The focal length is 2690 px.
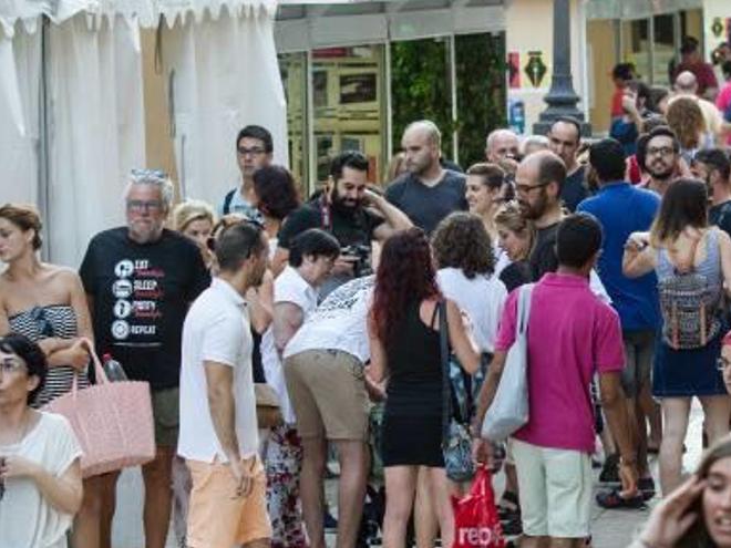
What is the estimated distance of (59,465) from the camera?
412 inches

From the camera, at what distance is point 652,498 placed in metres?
14.6

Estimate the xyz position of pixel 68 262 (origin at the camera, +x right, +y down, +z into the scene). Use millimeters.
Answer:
(-1475, -55, 13358)

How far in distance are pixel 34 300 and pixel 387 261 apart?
1612 millimetres

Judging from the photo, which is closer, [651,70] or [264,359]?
[264,359]

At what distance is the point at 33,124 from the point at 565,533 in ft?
11.4

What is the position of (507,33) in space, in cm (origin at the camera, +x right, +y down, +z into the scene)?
(159, -268, 3005)

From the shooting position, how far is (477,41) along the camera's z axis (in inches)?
960

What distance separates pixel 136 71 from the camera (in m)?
14.1

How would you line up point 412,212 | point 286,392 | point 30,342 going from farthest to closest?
point 412,212 > point 286,392 > point 30,342

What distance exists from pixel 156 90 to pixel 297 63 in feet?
14.3

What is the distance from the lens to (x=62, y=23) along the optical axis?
1322 cm

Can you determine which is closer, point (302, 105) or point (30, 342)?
point (30, 342)

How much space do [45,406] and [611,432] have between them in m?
2.85

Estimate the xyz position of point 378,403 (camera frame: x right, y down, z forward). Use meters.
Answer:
(0.06, 0.61, 12.63)

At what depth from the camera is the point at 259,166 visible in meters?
14.5

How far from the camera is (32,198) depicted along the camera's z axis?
13.0m

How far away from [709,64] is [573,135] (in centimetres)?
1705

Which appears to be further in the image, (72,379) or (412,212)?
(412,212)

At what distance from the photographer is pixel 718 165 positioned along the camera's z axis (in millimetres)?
15315

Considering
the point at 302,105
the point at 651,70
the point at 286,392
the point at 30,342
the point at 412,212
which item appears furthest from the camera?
the point at 651,70

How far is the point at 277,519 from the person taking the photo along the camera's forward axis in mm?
13187

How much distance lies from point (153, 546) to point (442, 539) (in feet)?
4.57
